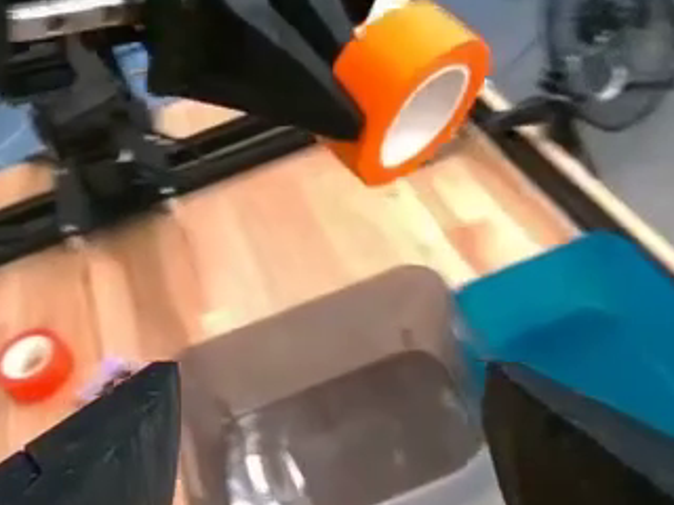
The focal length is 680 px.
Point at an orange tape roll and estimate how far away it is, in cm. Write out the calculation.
Location: (413, 62)
Opposite edges: (344, 161), (453, 20)
Apparent span = √((453 − 344)² + (161 − 20)²) = 178 px
True span ≈ 5.6 cm
Distance = focal length × true span ÷ apparent span = 680 × 5.6 ÷ 178 = 21.4 cm
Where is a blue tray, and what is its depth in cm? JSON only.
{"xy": [582, 314], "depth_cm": 49.1}
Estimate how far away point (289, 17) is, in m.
0.24
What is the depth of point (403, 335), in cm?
50.8
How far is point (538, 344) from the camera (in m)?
0.49
